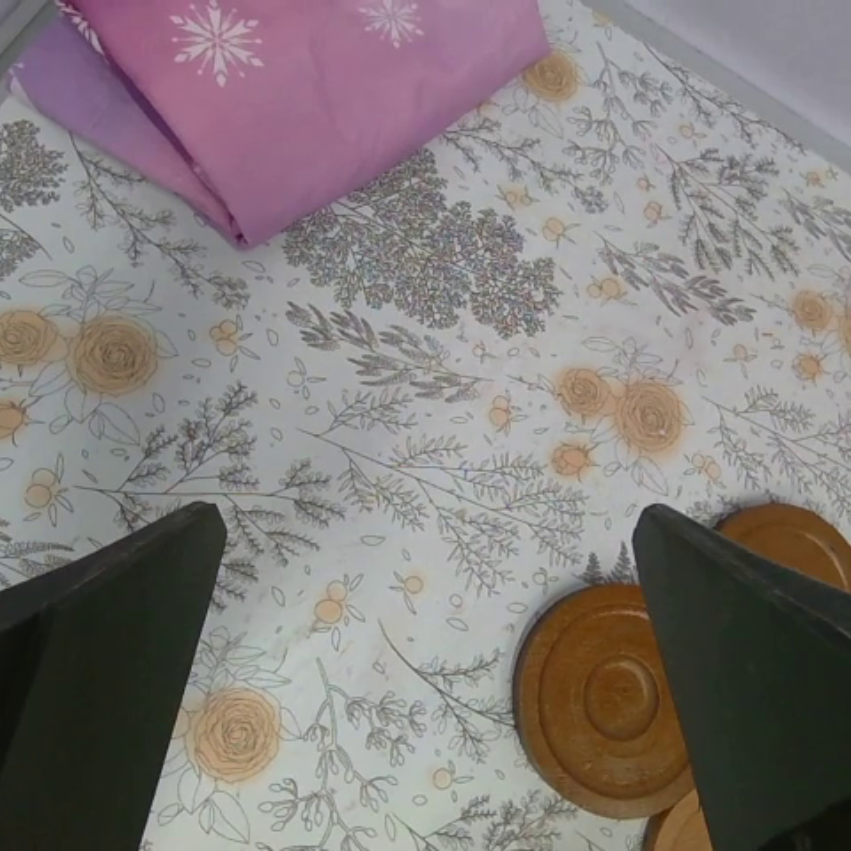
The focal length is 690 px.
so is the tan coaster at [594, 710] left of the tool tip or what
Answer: No
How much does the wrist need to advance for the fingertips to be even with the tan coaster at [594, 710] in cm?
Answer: 2.9
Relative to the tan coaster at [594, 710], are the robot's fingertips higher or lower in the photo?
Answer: Higher
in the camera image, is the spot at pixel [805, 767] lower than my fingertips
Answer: Yes
